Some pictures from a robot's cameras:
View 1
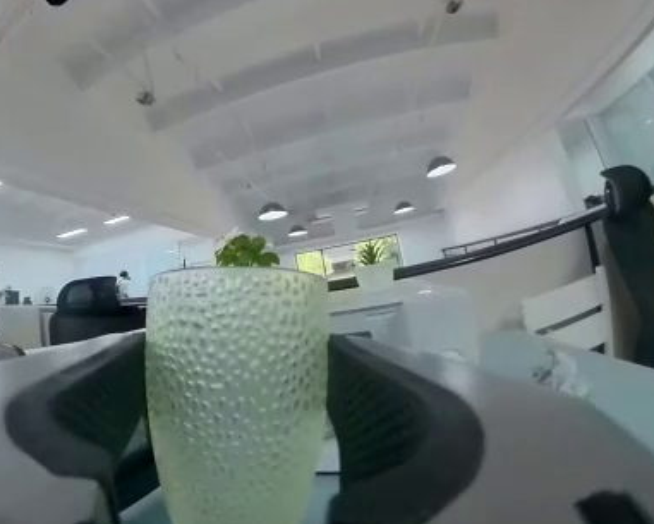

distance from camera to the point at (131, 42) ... 1.52 m
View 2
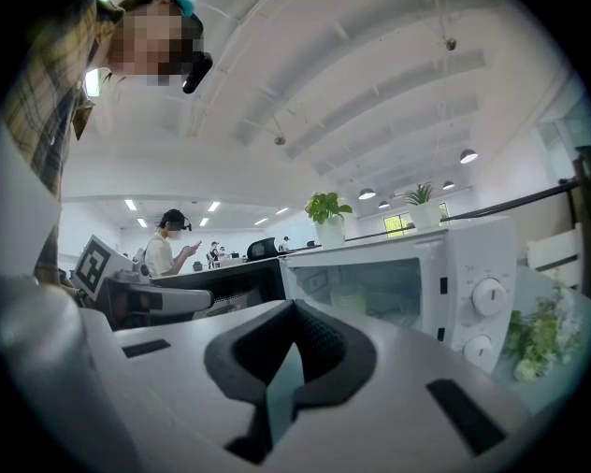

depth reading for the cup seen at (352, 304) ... 0.26 m
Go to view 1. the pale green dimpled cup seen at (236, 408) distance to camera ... 0.08 m
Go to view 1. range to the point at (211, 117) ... 3.17 m
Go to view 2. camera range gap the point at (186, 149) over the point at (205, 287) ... 1.77 m
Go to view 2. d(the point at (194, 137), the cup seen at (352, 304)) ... 3.46 m
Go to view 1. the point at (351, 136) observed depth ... 4.37 m
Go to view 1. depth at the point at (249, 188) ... 5.18 m
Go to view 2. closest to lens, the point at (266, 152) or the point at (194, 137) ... The point at (194, 137)
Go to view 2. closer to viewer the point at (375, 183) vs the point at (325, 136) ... The point at (325, 136)
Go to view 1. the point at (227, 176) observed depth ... 4.64 m
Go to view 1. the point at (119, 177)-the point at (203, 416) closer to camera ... The point at (203, 416)
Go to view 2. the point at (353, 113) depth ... 2.34 m
